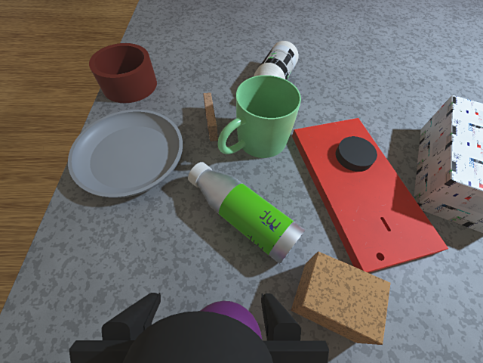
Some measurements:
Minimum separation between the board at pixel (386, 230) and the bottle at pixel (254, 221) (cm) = 4.8
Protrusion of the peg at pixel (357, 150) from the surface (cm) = 1.3
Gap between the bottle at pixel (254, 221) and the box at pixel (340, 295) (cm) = 2.1
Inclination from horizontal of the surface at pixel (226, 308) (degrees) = 51
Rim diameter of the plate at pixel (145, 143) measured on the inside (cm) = 14.0
